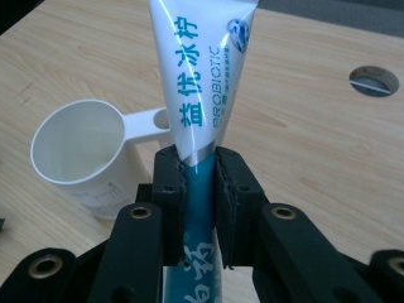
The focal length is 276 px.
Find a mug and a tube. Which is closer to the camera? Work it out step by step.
Mug: at (83, 154), depth: about 25.8 cm
Tube: at (201, 95), depth: about 9.0 cm
Compare the depths: 9.0 < 25.8
Closer to the camera: tube
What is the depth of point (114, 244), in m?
0.06
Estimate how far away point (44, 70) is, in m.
0.41
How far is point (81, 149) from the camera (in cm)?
25.3
